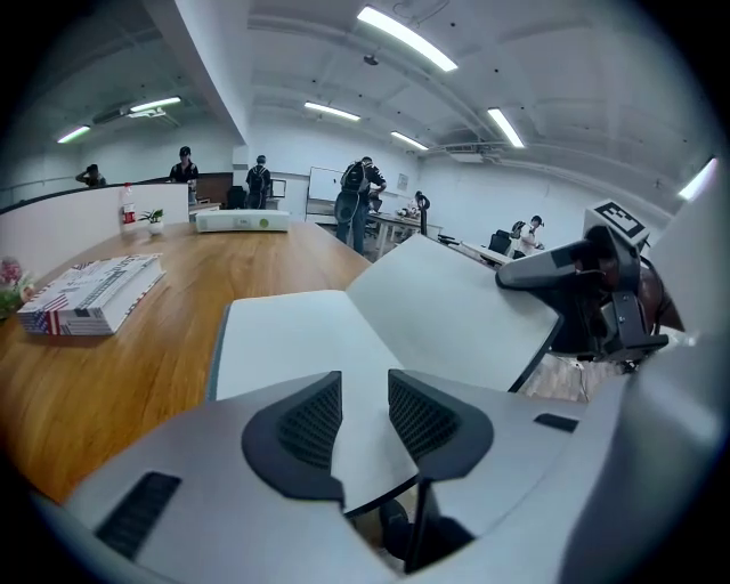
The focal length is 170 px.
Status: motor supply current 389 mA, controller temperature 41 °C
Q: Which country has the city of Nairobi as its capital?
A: Kenya
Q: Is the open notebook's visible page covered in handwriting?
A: No, the visible pages are blank.
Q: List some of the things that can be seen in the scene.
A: Open notebook, wooden table, potted plant, bottle, people, ceiling lights
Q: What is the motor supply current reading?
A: 389 mA
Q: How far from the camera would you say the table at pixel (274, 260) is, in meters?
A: 0.32
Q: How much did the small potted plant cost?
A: The photo doesn't show what the plant cost, so I can't tell.
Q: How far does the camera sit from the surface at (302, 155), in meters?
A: 3.68
